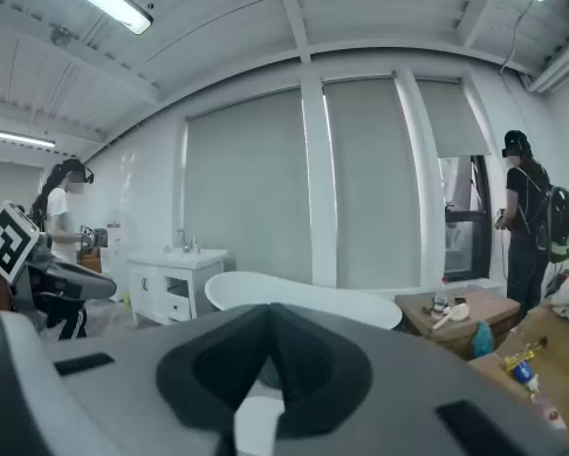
Please report the distance between the lens and point (216, 135). Answer in m. Answer: 1.89
How far is point (223, 277) from me, looking through this camera, in m? Answer: 1.34
Which is the closer of the two, point (198, 158) or point (303, 156)? Answer: point (303, 156)
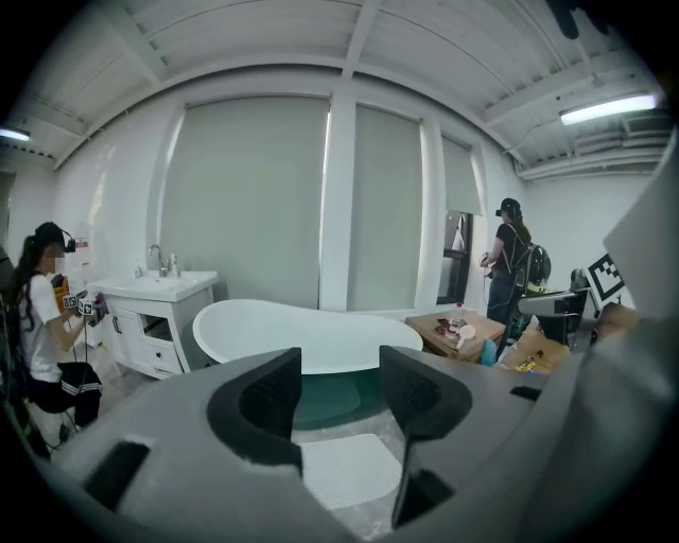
Please report the distance between the lens and point (342, 346). Answer in m. Answer: 1.14
How far is point (260, 212) from me, looking through this camera, in m? Answer: 1.19
